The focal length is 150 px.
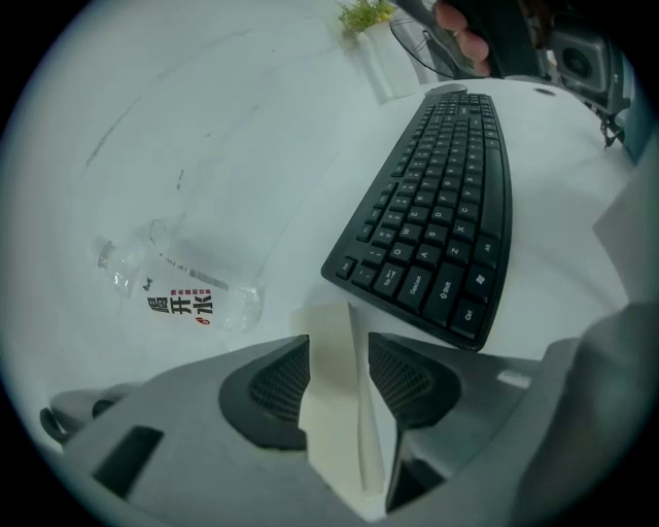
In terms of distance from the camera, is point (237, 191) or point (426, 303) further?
point (237, 191)

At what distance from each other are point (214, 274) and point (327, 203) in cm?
20.7

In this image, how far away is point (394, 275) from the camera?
4.44 inches

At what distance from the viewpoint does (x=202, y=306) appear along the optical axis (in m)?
0.140

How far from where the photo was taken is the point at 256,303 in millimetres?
217

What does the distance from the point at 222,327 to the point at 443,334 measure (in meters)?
0.230

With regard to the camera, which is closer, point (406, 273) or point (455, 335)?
point (455, 335)

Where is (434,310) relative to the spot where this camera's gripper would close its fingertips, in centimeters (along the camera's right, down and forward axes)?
(6.0, -2.1, -2.0)

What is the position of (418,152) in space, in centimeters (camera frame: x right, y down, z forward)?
(10.0, -12.6, 14.3)

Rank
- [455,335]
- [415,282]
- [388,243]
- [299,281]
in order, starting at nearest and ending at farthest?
[455,335] → [415,282] → [388,243] → [299,281]

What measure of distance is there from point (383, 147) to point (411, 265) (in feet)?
0.754

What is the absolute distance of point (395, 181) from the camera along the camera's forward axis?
145 mm

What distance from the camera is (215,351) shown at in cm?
21.5

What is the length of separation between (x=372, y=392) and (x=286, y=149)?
345mm

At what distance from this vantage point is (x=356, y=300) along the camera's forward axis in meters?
0.139

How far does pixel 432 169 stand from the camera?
126mm

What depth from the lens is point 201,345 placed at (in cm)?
19.6

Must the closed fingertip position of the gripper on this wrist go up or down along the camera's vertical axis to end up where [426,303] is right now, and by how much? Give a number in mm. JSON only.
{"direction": "up", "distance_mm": 26}

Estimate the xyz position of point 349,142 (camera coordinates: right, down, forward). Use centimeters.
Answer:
(4.0, -27.1, 29.9)

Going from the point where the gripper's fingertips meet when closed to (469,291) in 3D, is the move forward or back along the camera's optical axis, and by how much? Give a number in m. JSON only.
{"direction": "back", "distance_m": 0.029}

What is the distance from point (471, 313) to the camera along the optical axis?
0.076 meters

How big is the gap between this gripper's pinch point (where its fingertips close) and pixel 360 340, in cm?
2.4

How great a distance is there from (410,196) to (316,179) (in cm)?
21.9

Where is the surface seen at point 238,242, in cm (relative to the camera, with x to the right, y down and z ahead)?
(-14.6, -3.1, 22.0)

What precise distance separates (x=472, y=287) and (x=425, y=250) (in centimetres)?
4.2

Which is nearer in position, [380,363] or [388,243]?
[380,363]

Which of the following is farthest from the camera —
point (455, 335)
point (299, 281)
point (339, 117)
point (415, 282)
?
point (339, 117)
